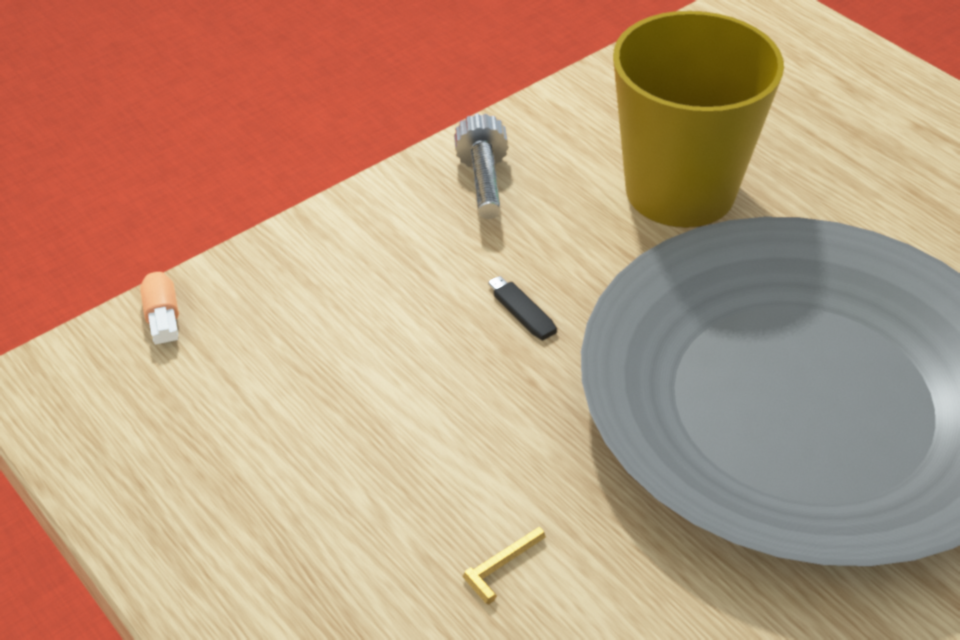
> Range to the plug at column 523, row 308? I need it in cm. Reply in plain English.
From the viewpoint of this photo, the plug at column 523, row 308 is 64.8cm away.
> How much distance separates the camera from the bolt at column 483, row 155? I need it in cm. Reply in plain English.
The bolt at column 483, row 155 lies at roughly 70.6cm from the camera.
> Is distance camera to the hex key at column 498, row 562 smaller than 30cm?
Nope
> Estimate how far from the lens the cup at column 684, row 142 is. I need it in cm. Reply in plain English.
In this image, the depth of the cup at column 684, row 142 is roughly 64.4cm.
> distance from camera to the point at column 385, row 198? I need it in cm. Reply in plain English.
Along the camera's viewing axis, the point at column 385, row 198 is 71.2cm out.
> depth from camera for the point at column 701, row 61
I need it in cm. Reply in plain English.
The point at column 701, row 61 sits 69.5cm from the camera.
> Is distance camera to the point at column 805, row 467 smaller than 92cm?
Yep
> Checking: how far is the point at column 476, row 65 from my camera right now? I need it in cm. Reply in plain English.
The estimated depth of the point at column 476, row 65 from the camera is 206.8cm.
